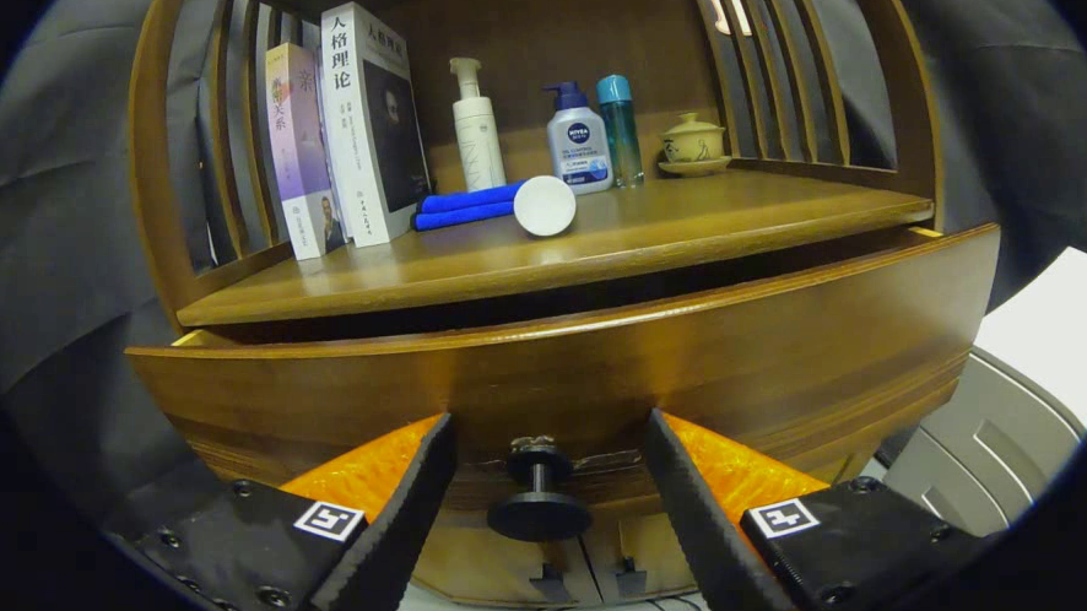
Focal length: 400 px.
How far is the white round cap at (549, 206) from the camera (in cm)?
22.9
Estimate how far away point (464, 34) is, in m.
0.452
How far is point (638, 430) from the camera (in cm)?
14.2
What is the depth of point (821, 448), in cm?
15.0
